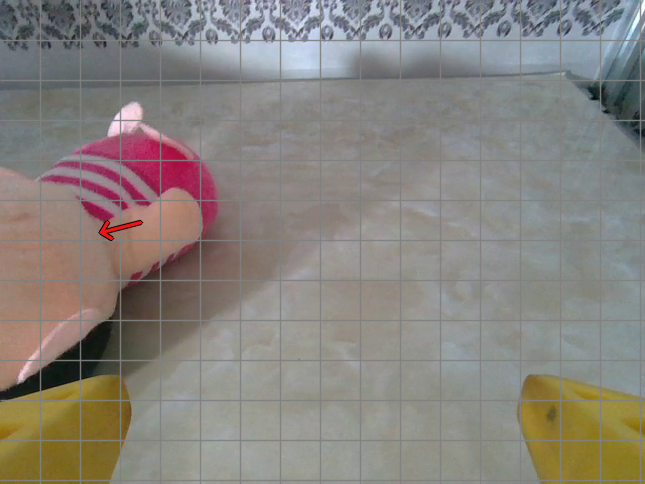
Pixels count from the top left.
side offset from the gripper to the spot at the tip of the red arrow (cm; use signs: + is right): -9
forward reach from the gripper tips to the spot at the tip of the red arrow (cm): 8
